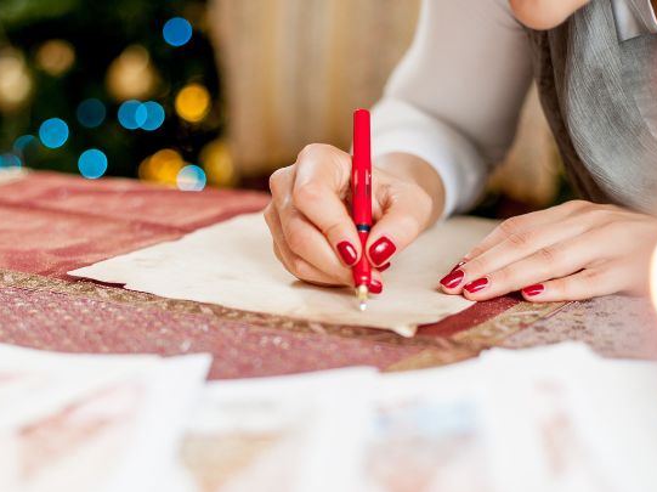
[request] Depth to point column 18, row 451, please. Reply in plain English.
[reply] The distance from the camera to point column 18, row 451 is 58.9 cm.
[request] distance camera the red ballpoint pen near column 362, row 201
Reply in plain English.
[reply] Relative to the camera, the red ballpoint pen near column 362, row 201 sits at a depth of 81.2 cm.
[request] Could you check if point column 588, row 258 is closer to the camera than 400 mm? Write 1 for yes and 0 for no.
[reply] 0
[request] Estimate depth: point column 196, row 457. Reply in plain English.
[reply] From the viewpoint of this photo, point column 196, row 457 is 58.8 cm away.
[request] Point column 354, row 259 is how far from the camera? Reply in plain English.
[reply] From the lens, point column 354, row 259 is about 77.7 cm away.
